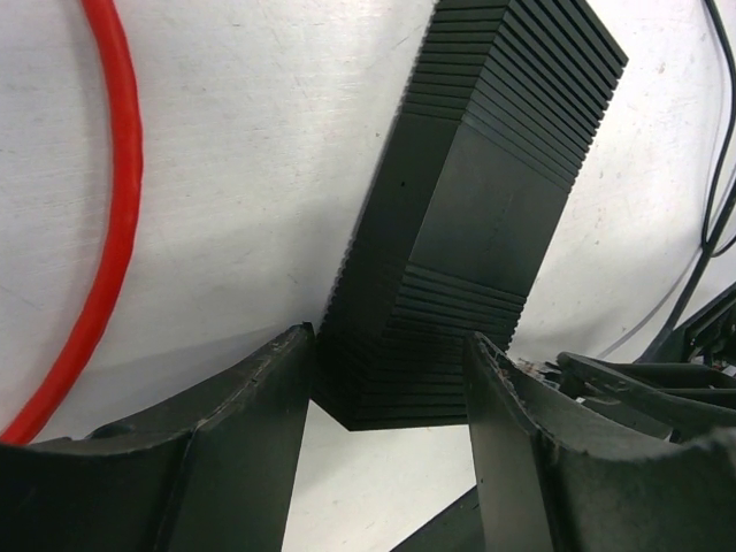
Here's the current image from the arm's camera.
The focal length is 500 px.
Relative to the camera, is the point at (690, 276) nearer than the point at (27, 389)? nope
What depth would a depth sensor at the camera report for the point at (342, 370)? 147 millimeters
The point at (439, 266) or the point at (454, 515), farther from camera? the point at (454, 515)
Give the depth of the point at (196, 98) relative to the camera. 114 millimeters
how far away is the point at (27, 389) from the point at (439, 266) 104 millimeters
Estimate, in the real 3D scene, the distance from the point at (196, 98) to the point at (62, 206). 36 millimeters
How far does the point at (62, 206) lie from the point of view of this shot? 105 millimeters
